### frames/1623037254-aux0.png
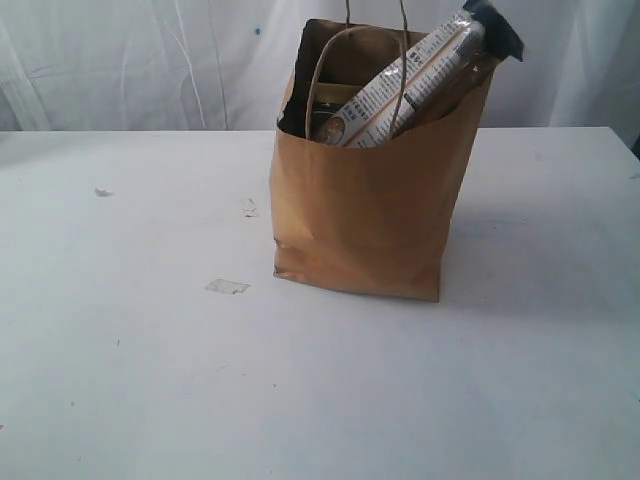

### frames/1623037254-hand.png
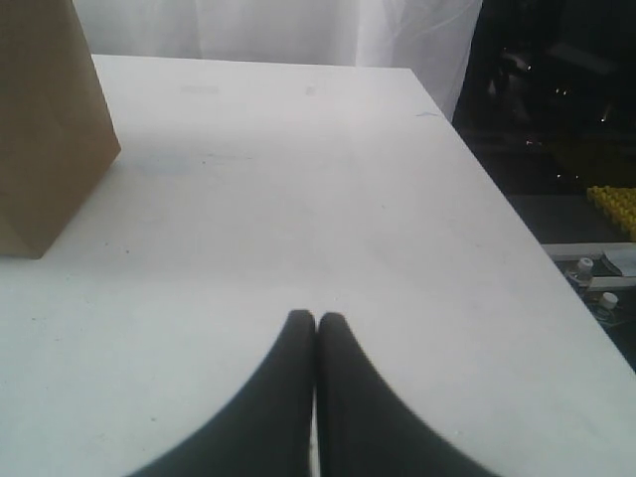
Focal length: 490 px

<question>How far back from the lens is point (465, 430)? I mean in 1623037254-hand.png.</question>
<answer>Approx. 27.3 cm</answer>
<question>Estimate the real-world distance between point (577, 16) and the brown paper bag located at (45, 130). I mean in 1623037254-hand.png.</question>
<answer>Approx. 253.5 cm</answer>
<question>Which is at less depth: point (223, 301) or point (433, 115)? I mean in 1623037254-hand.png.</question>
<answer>Point (223, 301)</answer>
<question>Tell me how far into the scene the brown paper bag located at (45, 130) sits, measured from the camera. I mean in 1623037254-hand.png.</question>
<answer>Approx. 31.9 cm</answer>
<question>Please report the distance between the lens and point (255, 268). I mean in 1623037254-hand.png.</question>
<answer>Approx. 36.4 cm</answer>
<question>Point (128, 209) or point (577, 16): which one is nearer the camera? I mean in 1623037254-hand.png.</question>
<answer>Point (128, 209)</answer>
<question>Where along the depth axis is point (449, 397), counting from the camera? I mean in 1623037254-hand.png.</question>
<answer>Approx. 28.9 cm</answer>
